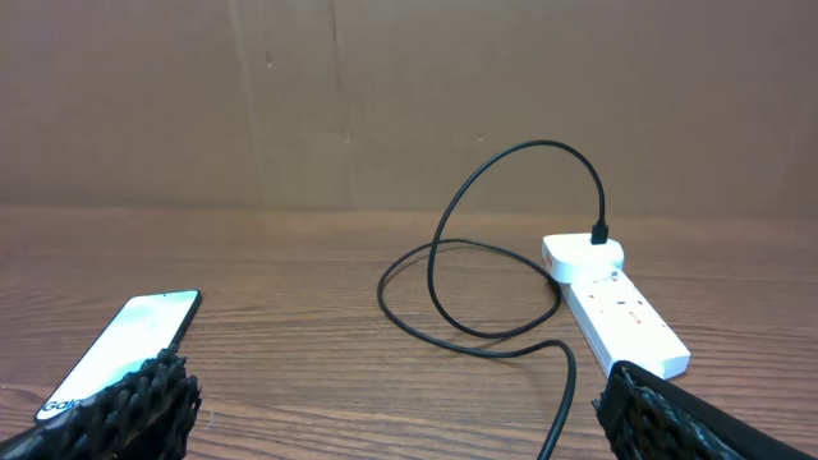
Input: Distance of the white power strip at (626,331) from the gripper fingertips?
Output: About 0.305 metres straight-line.
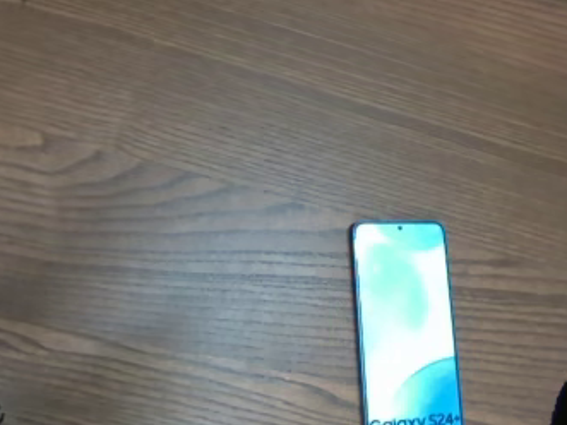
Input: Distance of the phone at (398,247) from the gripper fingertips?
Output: About 0.333 metres straight-line.
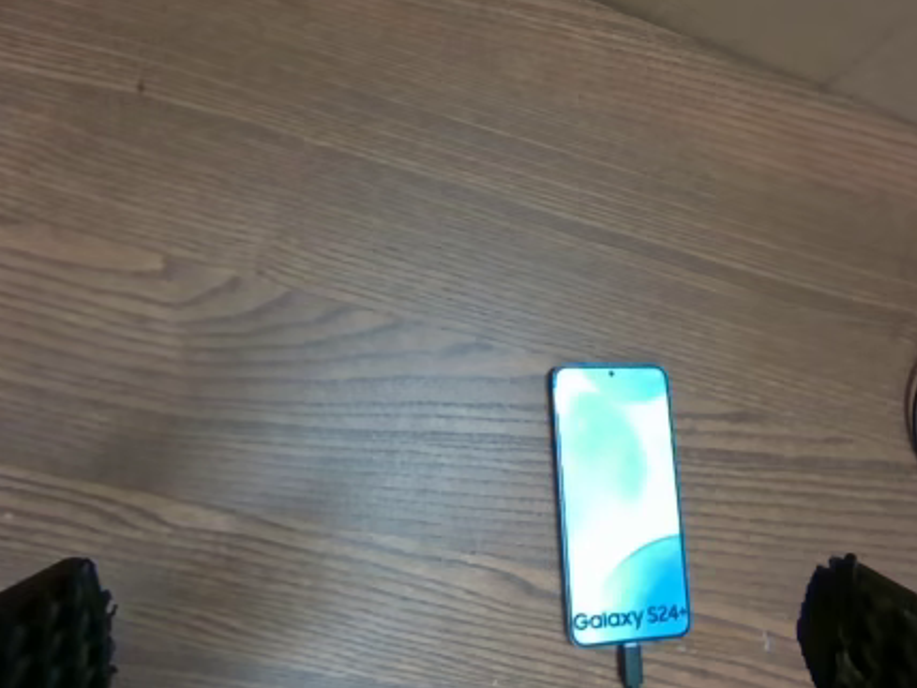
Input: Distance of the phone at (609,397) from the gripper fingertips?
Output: About 0.333 metres straight-line.
